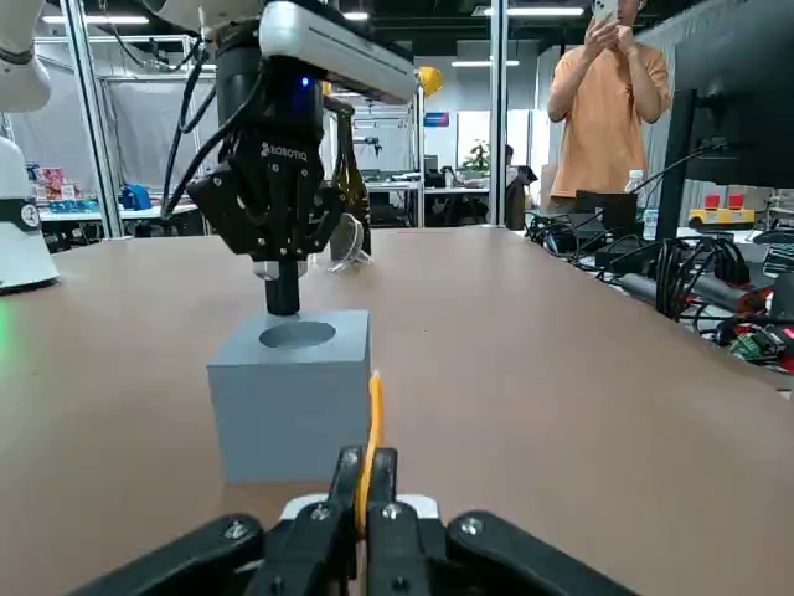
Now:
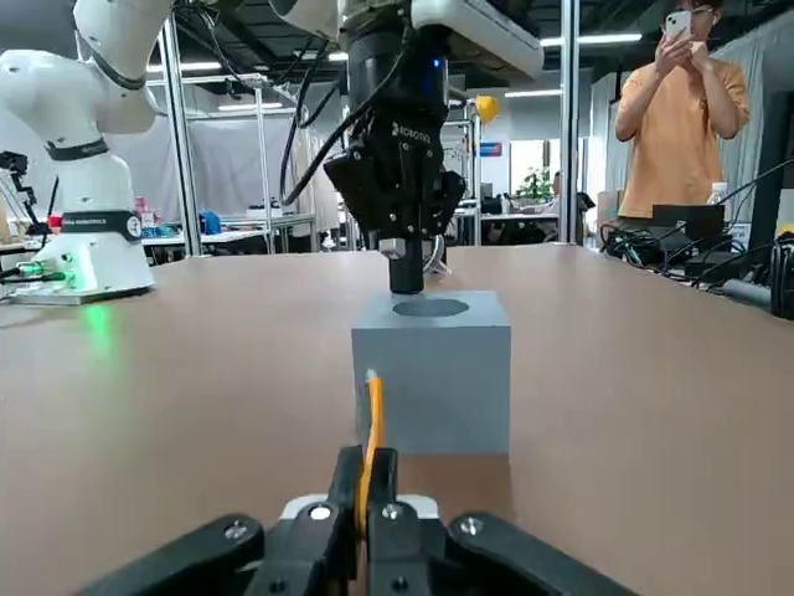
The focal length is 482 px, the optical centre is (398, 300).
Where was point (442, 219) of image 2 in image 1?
[318, 238]
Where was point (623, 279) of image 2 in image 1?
[536, 270]
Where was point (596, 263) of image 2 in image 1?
[516, 250]
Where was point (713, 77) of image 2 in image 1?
[638, 62]
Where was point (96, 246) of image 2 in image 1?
out of view
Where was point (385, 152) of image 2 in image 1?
[253, 174]
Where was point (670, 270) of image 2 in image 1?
[582, 258]
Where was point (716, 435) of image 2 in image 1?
[565, 448]
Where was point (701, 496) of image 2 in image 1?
[532, 515]
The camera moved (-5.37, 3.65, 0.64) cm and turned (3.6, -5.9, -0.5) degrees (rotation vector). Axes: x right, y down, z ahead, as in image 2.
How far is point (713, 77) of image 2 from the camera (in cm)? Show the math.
In image 1: (638, 62)
Lens distortion: small
Corrected for the turn = (638, 62) rotated by (-3.6, 5.9, 0.5) degrees = (697, 88)
Parallax in x = 697 - 713 = -16 px
Pixels from centre = 697 - 398 = 299 px
Depth = (focal length · move right - pixels from centre · move ahead) / parallax = (482 · (-5.37) - 299 · 0.64) / (-16) = (-2588.34 - 191.36) / (-16) = -2779.7 / (-16) = 173.7 cm
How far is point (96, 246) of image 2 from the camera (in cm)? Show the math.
In image 1: out of view, so can't triangulate
Depth ≈ 80.9 cm
